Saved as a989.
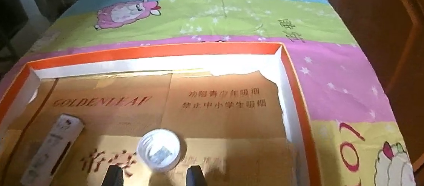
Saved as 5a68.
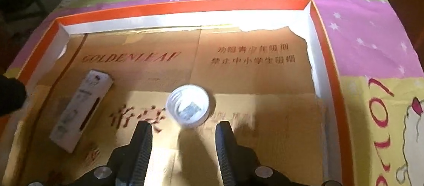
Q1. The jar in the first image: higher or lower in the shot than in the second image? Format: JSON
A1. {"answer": "lower"}

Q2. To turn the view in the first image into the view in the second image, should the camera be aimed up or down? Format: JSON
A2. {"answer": "down"}

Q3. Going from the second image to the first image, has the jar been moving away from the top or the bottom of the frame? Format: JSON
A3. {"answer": "the top"}

